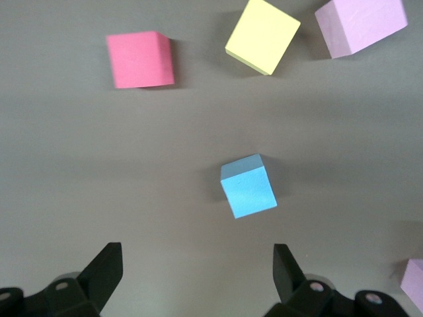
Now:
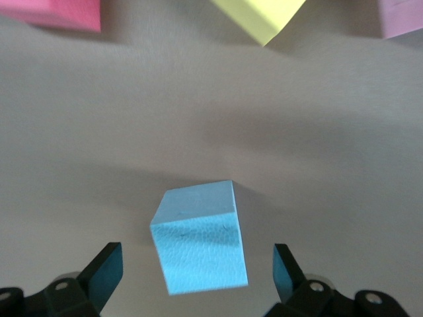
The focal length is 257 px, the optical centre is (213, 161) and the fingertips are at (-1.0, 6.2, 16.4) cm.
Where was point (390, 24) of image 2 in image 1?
[333, 52]
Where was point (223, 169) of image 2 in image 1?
[252, 148]
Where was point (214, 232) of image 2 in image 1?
[254, 178]
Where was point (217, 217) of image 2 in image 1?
[255, 170]
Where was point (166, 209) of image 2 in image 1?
[226, 173]
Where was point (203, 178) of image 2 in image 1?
[241, 156]
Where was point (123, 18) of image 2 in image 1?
[185, 74]
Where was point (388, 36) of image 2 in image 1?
[334, 57]
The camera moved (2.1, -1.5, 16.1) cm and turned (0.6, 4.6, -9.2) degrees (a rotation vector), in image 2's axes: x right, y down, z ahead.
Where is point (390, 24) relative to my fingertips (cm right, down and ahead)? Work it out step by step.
Same point in image 1: (333, 52)
Lens distortion: small
With the camera's turn undone = (333, 52) rotated by (-0.6, -4.6, 9.2) degrees = (323, 77)
Disparity in x = 323 - 390 = -67 px
Pixels from centre = 323 - 213 = 110 px
Depth = (focal length * move right - pixels from centre * move ahead) / disparity = (257 * 2.1 - 110 * 16.1) / (-67) = (539.7 - 1771) / (-67) = -1231.3 / (-67) = 18.4 cm
Right of the camera ~ 12.8 cm
Down from the camera ~ -9.9 cm
Offset = (right, down, depth) - fingertips = (12.8, -9.9, 18.4) - (-1.0, 6.2, 16.4) = (13.8, -16.1, 2.0) cm
Between the fingers? no
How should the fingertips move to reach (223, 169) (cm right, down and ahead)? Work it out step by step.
Same point in image 1: (252, 148)
Lens distortion: small, but the point shifts too little to triangulate reliably
Depth ~ 22.6 cm
Right of the camera = (x - centre x) * depth / focal length = (223 - 213) * 22.6 / 257 = 0.9 cm
Down from the camera = (y - centre y) * depth / focal length = (169 - 161) * 22.6 / 257 = 0.7 cm
Offset = (right, down, depth) - fingertips = (0.9, 0.7, 22.6) - (-1.0, 6.2, 16.4) = (1.9, -5.5, 6.2) cm
Between the fingers? no
